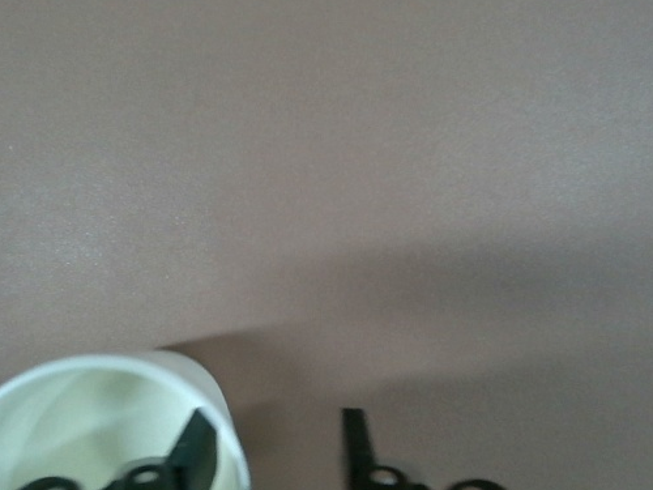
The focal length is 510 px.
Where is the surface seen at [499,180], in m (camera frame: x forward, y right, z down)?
(0.215, 0.072, -0.027)

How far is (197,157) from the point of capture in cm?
20.7

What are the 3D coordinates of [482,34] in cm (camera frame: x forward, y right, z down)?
(21.6, 6.5, -8.8)

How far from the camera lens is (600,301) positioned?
21.7 cm

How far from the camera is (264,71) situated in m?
0.209

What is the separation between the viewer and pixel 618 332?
217 millimetres

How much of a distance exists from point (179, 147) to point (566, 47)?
0.167 metres

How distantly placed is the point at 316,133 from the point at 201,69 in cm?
5.4

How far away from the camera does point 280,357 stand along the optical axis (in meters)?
0.207

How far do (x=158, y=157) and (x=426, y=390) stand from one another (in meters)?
0.147

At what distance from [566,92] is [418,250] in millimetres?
92

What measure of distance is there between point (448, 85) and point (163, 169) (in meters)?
0.123

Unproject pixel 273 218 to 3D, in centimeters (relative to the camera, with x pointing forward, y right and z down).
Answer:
(20.8, -2.2, -1.1)

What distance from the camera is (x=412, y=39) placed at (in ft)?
0.702

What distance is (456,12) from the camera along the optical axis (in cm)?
21.6

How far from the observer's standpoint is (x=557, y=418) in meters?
0.215

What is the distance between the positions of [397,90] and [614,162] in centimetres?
9.7

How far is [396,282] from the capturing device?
0.211 m
